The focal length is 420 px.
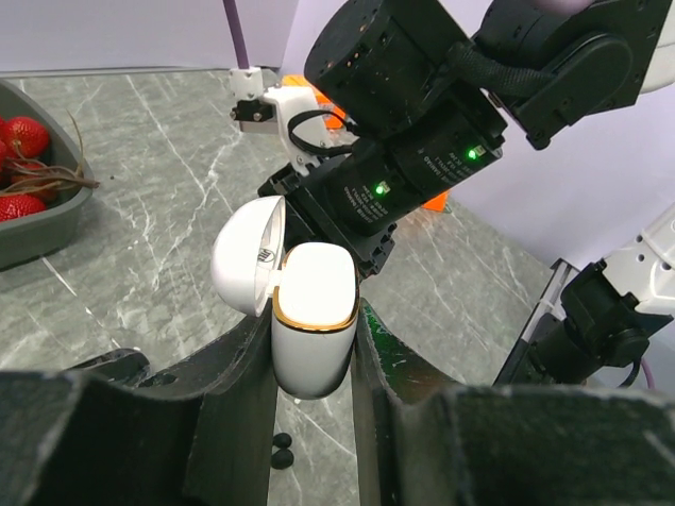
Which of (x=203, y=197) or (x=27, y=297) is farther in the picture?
(x=203, y=197)

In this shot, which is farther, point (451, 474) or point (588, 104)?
point (588, 104)

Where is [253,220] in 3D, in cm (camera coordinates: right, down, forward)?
(-2.8, -1.1, 13.8)

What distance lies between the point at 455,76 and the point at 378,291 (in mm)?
328

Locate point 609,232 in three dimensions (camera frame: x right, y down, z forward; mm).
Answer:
(442, -34, 671)

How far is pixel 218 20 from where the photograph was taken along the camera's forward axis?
765 millimetres

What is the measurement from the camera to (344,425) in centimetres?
36.0

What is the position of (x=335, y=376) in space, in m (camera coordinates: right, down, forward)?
(-0.001, 0.036, 0.120)

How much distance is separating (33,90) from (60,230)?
1.047 feet

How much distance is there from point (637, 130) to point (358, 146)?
21.59 inches

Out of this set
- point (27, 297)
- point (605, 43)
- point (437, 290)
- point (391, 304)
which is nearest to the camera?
point (605, 43)

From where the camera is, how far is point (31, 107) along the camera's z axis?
0.42 meters

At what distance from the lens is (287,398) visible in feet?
1.18

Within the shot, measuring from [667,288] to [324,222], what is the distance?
323 mm

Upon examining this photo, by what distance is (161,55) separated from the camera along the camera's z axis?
2.409 ft

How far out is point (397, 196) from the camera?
0.26 m

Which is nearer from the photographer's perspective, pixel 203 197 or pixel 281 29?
pixel 203 197

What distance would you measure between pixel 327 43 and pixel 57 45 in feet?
1.99

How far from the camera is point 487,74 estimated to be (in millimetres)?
198

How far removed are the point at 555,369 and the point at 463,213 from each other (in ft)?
1.09

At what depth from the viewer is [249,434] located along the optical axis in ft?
0.27

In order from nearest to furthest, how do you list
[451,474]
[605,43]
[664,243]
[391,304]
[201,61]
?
[451,474] → [605,43] → [664,243] → [391,304] → [201,61]

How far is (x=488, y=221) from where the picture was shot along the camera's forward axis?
783mm
